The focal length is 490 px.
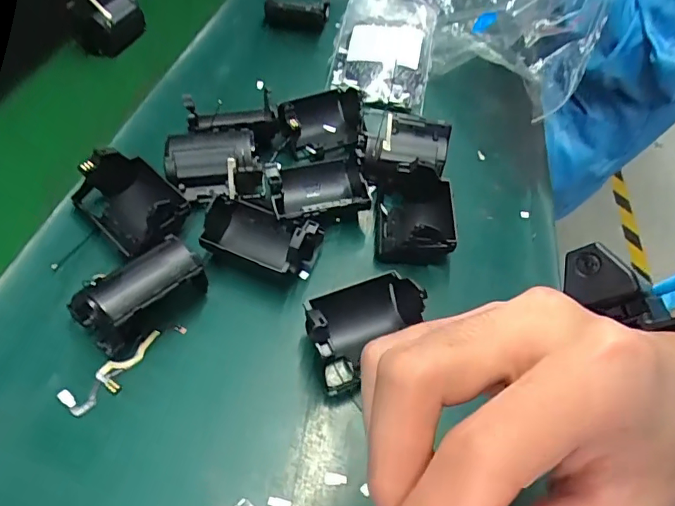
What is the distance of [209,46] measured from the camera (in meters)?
0.498

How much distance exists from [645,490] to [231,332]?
236 millimetres

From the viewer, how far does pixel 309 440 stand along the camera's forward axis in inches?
10.68

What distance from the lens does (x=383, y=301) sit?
0.317 m

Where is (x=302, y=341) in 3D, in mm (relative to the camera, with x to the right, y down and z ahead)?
(-22, 56, 313)

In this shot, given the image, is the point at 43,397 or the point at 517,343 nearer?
the point at 517,343

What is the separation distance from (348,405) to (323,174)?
0.183 meters

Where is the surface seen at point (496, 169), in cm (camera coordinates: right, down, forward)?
(13.8, -7.3, 43.0)

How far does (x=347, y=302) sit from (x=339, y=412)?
0.064m

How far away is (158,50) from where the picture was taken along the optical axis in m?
0.740

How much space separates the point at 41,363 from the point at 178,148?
16.3 centimetres

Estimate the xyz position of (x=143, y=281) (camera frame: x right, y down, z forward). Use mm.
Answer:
(-109, 16, 277)

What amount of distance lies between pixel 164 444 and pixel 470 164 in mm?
327

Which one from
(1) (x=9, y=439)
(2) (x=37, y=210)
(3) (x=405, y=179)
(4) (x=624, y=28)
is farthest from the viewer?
(4) (x=624, y=28)

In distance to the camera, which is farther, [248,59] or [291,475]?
[248,59]

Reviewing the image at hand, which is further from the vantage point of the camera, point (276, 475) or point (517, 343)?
point (276, 475)

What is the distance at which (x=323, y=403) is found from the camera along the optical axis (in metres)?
0.286

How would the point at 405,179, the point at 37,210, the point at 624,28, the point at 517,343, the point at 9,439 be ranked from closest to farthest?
the point at 517,343, the point at 9,439, the point at 405,179, the point at 37,210, the point at 624,28

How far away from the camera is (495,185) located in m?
0.411

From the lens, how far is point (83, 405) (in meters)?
0.271

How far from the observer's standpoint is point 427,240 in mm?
332

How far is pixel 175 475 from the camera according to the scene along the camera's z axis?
258mm

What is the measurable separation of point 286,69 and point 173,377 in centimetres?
34.4
